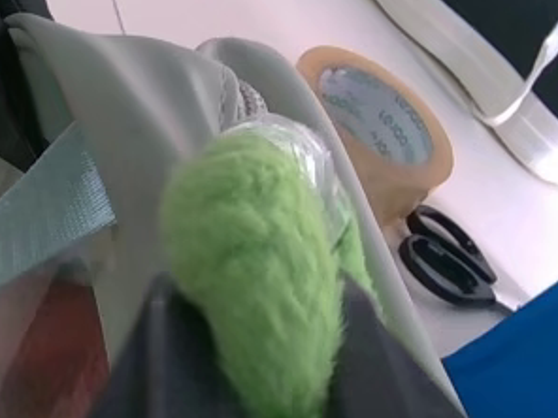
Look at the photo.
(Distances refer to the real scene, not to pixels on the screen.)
distance from the spot at pixel [538, 264] to the spot at pixel [502, 121] is roughly 12.0cm
In the depth comparison of the spot at pixel [274, 74] and the spot at pixel [402, 12], the closer one is the spot at pixel [274, 74].
The vector from the spot at pixel [274, 74] to the spot at pixel [306, 59] has a length of 26.0cm.
Out of the spot at pixel [306, 59] and the spot at pixel [244, 83], closest to the camera is the spot at pixel [244, 83].
Measured from the camera, the spot at pixel [538, 264] is 51.4cm away.
In the depth comparison of the spot at pixel [502, 121] and the spot at pixel [157, 64], the closer one is the spot at pixel [157, 64].
